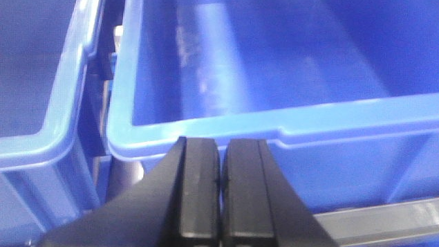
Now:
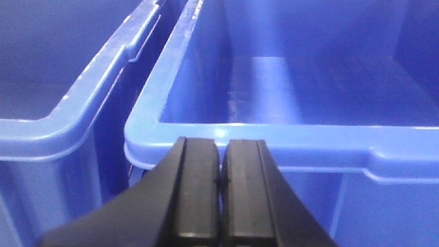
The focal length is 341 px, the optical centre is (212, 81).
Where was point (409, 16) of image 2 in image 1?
out of view
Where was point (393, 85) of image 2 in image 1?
[317, 23]
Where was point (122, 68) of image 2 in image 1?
[85, 65]
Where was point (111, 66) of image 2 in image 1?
[78, 70]
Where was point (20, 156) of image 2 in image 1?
[26, 164]
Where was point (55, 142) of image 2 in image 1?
[53, 150]
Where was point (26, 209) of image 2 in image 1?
[35, 195]
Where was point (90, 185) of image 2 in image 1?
[81, 167]
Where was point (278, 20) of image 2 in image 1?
out of view
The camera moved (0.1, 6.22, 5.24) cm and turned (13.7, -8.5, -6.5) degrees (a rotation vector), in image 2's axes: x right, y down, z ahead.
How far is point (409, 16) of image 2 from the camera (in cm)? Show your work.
In image 1: out of view, so can't triangulate
Depth by eye: about 56.0 cm
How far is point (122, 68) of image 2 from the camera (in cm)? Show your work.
In image 1: (85, 65)
Lens distortion: small
With the camera's turn undone = (85, 65) rotated by (-13.7, 8.5, 6.5) degrees = (137, 135)
Parallax in y = 135 - 68 = 67 px
Pixels from centre = 135 - 81 = 54 px
Depth = (focal length * move down - pixels from centre * move ahead) / parallax = (341 * 6.22 - 54 * 5.24) / 67 = (2121.02 - 282.96) / 67 = 1838.06 / 67 = 27.4 cm
